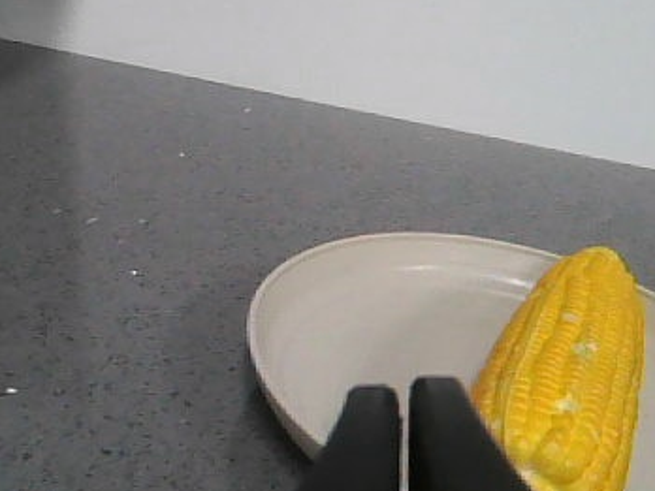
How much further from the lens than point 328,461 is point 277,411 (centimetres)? 21.4 cm.
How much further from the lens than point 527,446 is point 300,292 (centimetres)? 10.8 cm.
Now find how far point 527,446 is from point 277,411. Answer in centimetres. 8.2 cm.
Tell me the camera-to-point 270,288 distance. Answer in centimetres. 37.4 cm.
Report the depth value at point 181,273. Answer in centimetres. 42.7 cm.
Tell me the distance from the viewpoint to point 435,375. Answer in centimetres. 37.3 cm.
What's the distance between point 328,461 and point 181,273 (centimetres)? 33.9 cm.
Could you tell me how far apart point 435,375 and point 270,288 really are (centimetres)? 7.5 cm.
